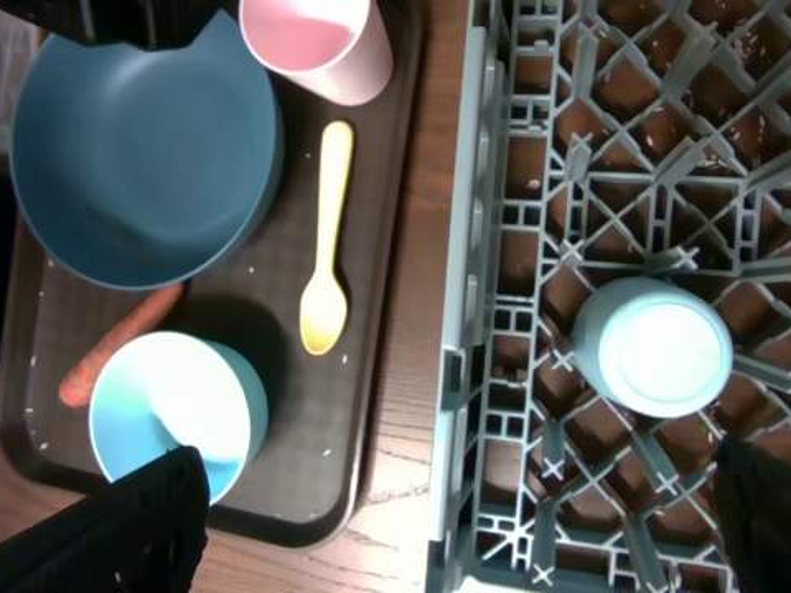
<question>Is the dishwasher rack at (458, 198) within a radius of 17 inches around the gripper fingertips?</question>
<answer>yes</answer>
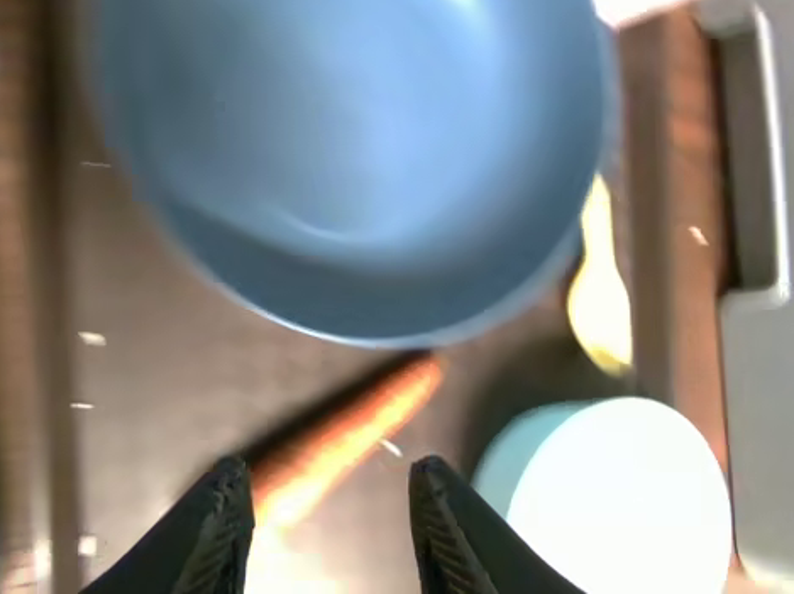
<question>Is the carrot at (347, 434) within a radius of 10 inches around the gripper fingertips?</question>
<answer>yes</answer>
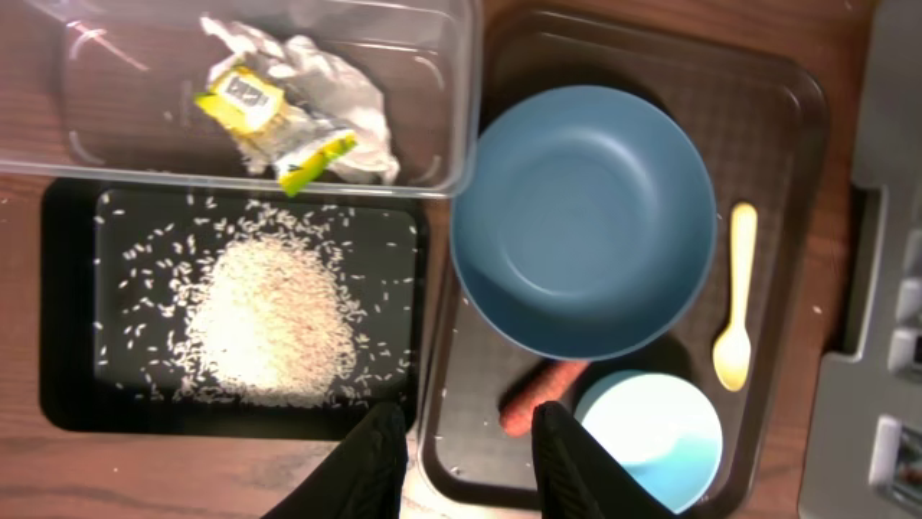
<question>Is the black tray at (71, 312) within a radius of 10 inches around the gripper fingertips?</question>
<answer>no</answer>
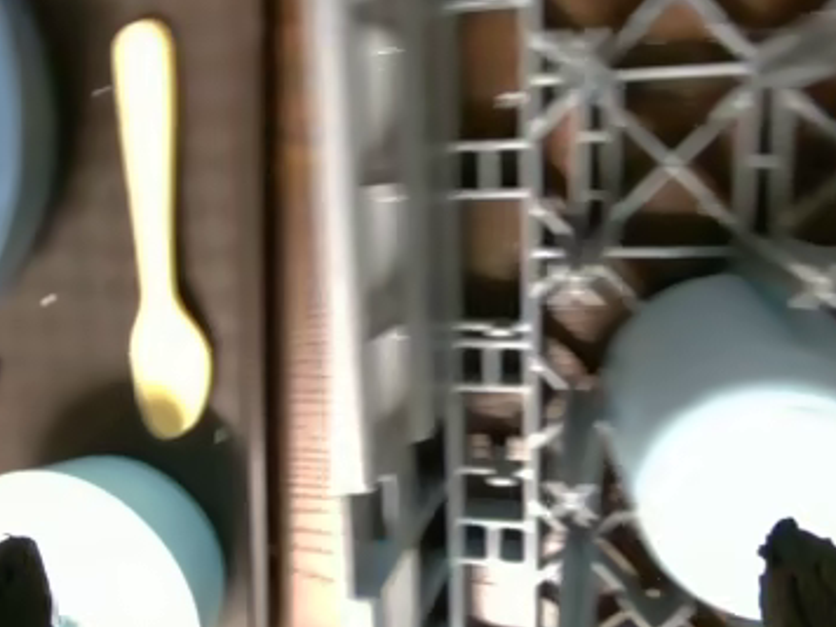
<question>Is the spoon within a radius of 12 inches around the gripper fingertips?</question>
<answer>yes</answer>
